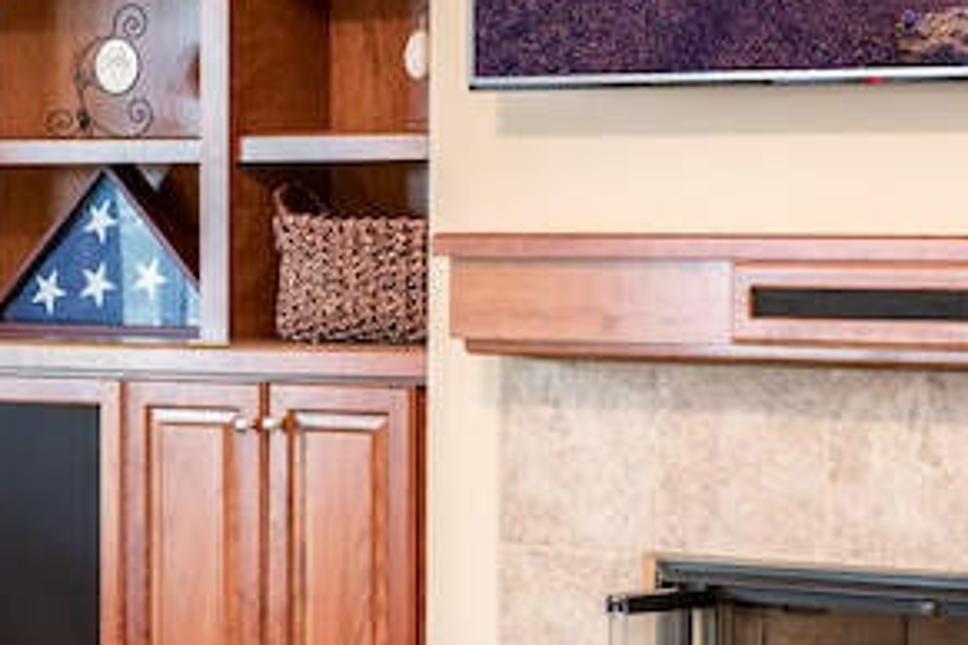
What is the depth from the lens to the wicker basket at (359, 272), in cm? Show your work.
Edge pixels: (297, 181), (297, 342)
Actual size across the line of sight ≈ 28.7 cm
Size in the image = 342 - 181 = 161 px
Focal length ≈ 2970 px
Distance from the camera = focal length · actual size / size in the image = 2970 · 28.7 / 161 = 529.4 cm
